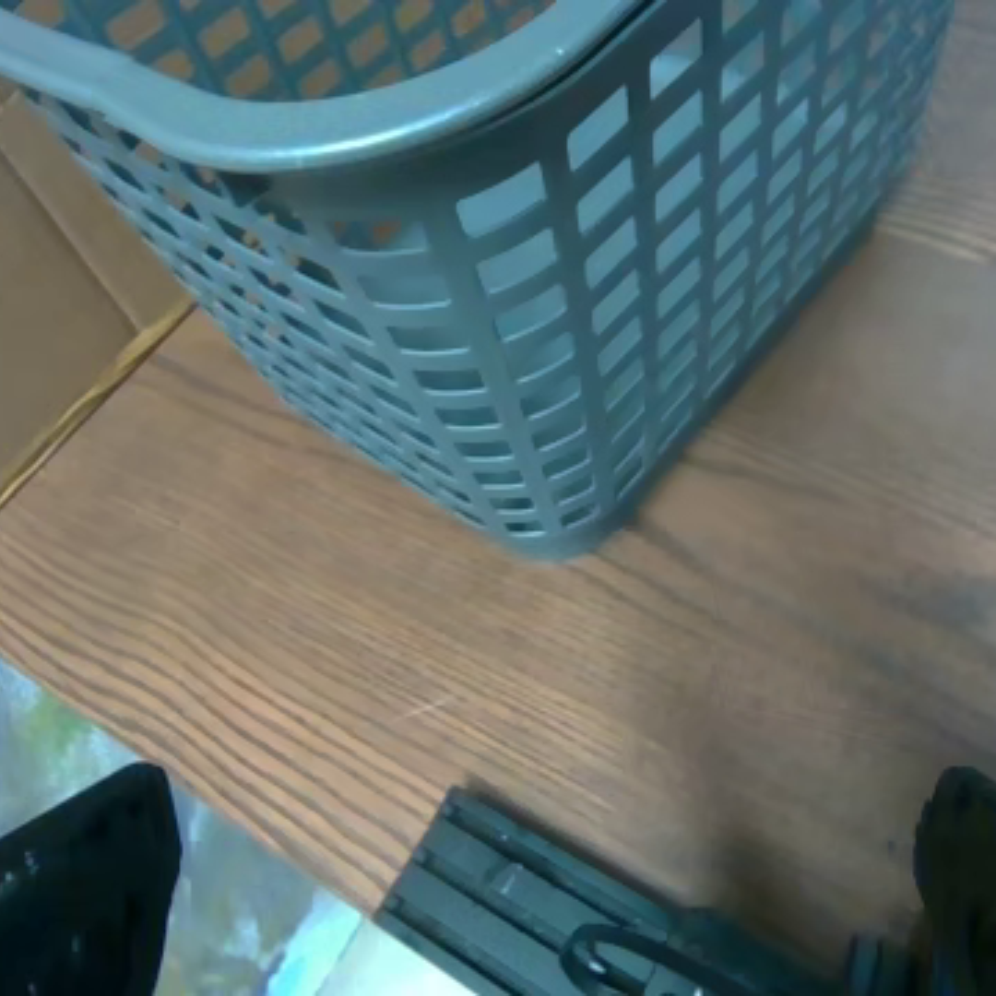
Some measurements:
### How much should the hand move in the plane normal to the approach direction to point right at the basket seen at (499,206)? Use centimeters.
You'd move 1.0 centimeters to the left and 3.8 centimeters up.

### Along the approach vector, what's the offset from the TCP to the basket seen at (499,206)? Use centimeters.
That'd be 16.7 centimeters.

